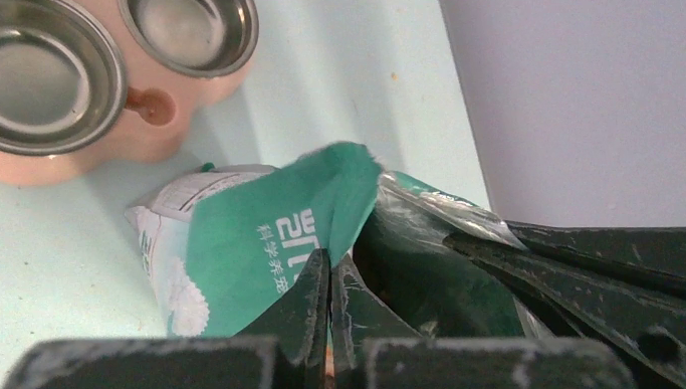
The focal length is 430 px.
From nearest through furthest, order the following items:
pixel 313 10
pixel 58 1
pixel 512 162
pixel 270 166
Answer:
pixel 58 1, pixel 270 166, pixel 313 10, pixel 512 162

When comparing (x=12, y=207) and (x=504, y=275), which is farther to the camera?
(x=12, y=207)

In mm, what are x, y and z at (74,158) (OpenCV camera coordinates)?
(-223, -30, 354)

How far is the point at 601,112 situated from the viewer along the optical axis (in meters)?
0.665

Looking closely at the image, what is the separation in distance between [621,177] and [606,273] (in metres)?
0.651

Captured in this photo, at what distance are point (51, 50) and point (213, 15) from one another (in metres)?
0.162

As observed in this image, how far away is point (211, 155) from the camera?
1.516 ft

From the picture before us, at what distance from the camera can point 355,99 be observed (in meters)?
0.595

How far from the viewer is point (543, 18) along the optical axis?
27.09 inches

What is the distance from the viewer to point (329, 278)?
11.5 centimetres

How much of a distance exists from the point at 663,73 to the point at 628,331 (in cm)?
63.5

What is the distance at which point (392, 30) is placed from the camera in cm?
65.3

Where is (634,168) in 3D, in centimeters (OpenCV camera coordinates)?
(43.9, -3.9, 65.3)

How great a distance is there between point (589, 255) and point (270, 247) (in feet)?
0.351

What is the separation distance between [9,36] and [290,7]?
302mm

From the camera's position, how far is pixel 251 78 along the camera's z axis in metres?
0.501

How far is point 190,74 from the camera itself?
40.7cm

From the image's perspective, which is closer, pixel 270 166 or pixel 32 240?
pixel 32 240

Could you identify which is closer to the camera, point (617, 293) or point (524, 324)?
point (617, 293)

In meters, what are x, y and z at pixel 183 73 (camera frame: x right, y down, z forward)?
(-0.149, -0.112, 0.402)

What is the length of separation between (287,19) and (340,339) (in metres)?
0.526

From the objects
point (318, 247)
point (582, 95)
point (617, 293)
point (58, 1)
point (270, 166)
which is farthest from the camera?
point (582, 95)

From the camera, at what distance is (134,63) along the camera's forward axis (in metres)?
0.376
